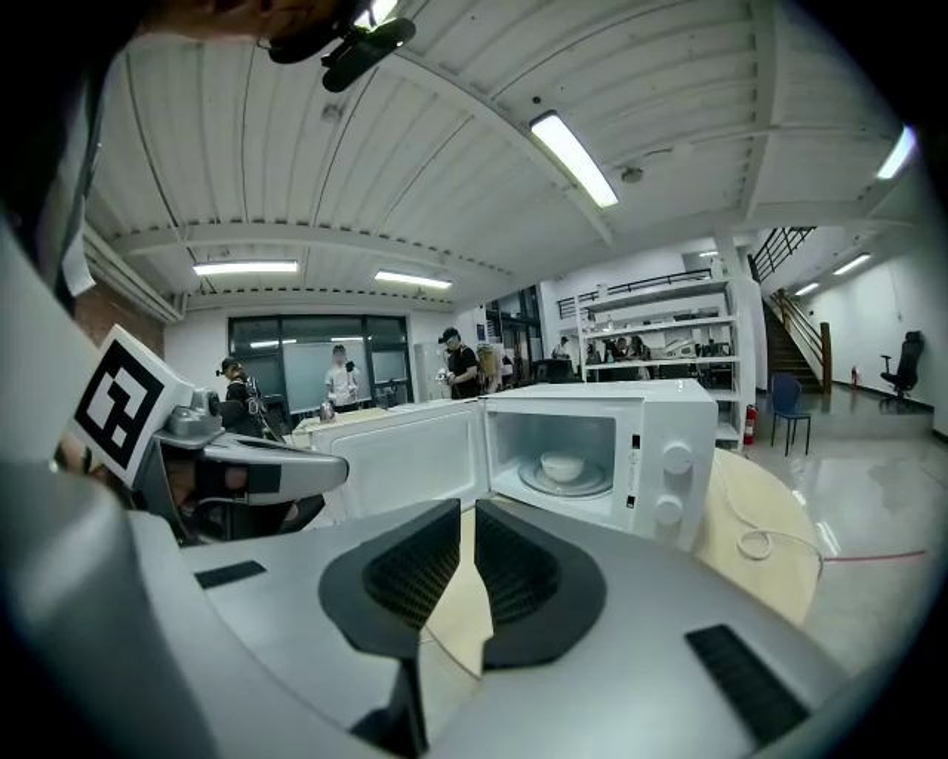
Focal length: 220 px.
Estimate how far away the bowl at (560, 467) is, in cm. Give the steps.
True span ≈ 8.7 cm
Edge pixels: (541, 465), (581, 471)
Apparent span = sqrt((581 - 541)^2 + (471 - 465)^2) = 40 px
Depth = focal length * true span / apparent span = 220 * 8.7 / 40 = 47.8 cm
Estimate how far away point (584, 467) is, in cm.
51.7
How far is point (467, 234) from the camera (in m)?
2.576
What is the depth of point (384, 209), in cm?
186.9
